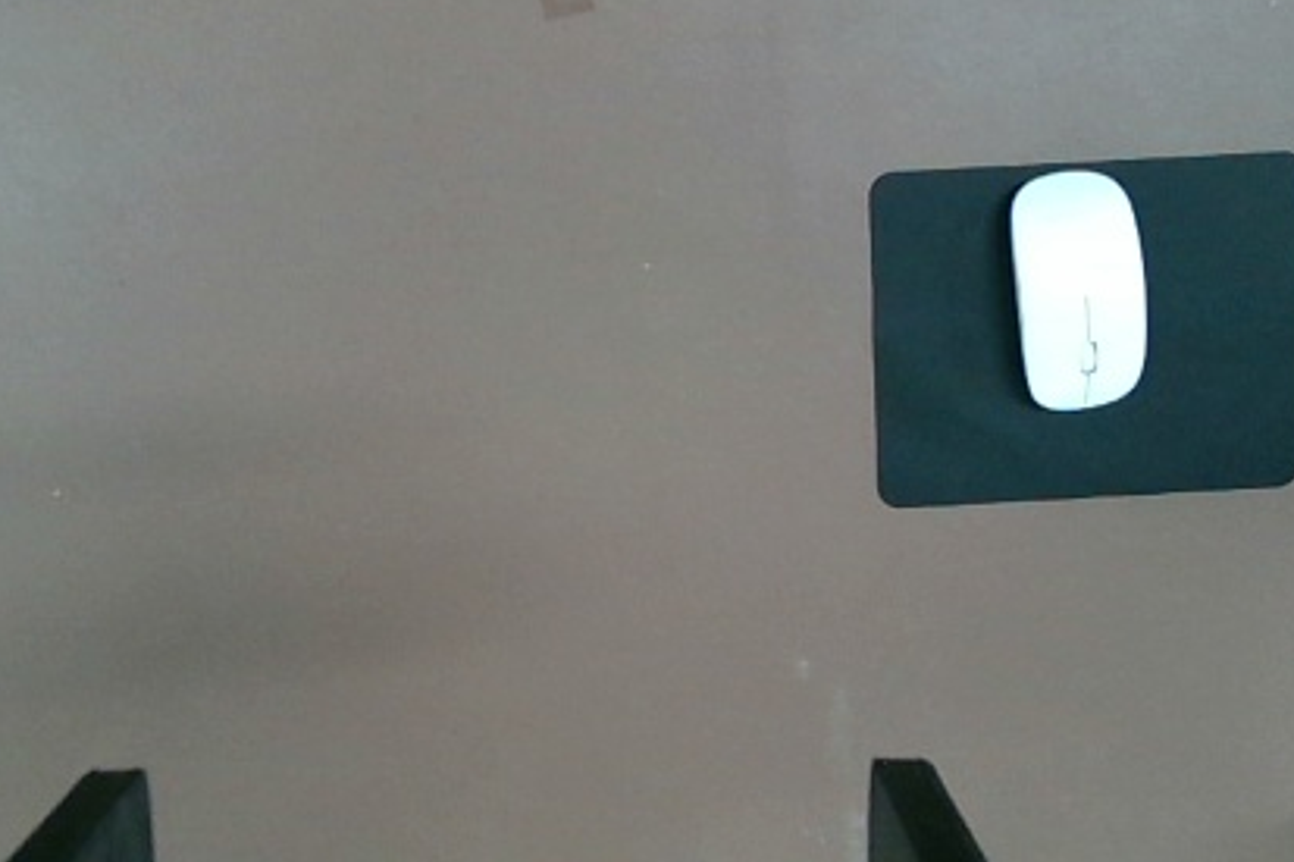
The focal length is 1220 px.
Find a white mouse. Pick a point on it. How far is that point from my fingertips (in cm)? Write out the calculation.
Where the fingertips would meet: pixel (516, 786), depth ≈ 16.4 cm
White mouse: pixel (1079, 274), depth ≈ 56.2 cm
Forward = object depth − fingertip depth = 56.2 − 16.4 = 39.8 cm
Right of the fingertips ≈ 23.6 cm
Down from the fingertips ≈ -8.7 cm
Distance = √(forward² + right² + down²) = √(39.8² + 23.6² + (-8.7)²) = 47.1 cm
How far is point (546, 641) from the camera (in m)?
0.595
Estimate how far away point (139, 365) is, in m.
0.580
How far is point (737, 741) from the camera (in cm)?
60.0
